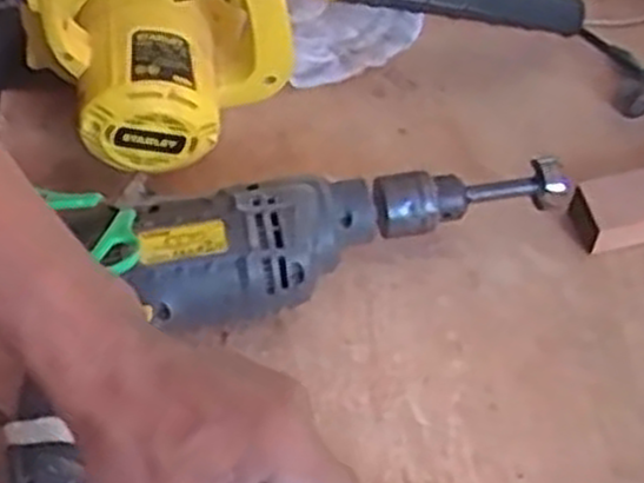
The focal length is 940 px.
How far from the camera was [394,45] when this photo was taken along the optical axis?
0.729 metres

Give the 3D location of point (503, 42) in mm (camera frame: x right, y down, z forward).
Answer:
(138, -151, 718)

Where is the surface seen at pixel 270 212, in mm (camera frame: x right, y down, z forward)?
(-31, -17, 556)

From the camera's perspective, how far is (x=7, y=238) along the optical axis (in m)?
0.357

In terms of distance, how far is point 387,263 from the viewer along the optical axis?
61.3cm

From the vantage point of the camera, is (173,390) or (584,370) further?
(584,370)

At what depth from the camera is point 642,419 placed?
55.4 cm

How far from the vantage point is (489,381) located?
0.569 metres

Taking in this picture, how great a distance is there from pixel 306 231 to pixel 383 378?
3.91 inches

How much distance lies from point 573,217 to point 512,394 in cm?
13.9

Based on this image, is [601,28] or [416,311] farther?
[601,28]

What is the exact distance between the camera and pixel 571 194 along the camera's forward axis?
608 millimetres

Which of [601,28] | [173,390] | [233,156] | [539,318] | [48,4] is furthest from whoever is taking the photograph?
[601,28]

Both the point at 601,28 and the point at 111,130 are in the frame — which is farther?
the point at 601,28

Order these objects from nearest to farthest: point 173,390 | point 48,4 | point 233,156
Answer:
point 173,390, point 48,4, point 233,156

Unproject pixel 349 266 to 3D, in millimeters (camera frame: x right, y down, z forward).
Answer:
(17, 16, 614)

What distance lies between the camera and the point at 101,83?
562mm

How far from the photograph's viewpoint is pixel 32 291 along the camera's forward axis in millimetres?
352

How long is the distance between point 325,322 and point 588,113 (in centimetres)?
26.6

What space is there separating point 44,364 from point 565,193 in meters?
0.370

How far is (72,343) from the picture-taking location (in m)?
0.357

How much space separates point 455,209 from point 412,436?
14.4 cm

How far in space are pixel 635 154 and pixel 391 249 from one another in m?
0.201
